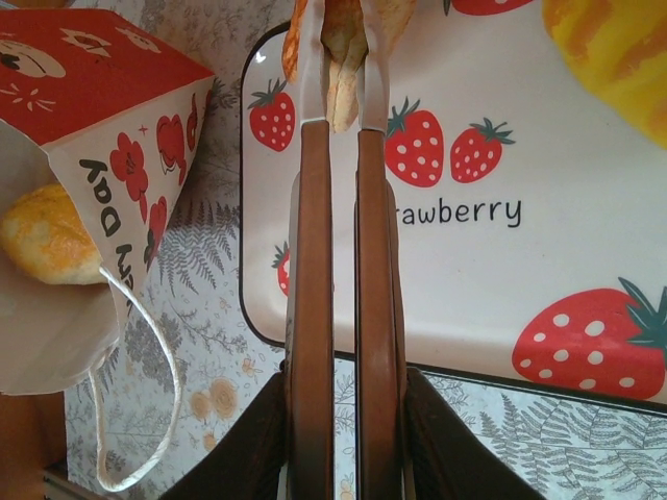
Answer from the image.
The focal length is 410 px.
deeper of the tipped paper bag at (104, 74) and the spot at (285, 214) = The spot at (285, 214)
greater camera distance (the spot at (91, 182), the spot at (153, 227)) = The spot at (153, 227)
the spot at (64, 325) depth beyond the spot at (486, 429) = 4.6 cm
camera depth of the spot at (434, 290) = 27.3 cm
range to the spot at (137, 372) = 49.5 cm
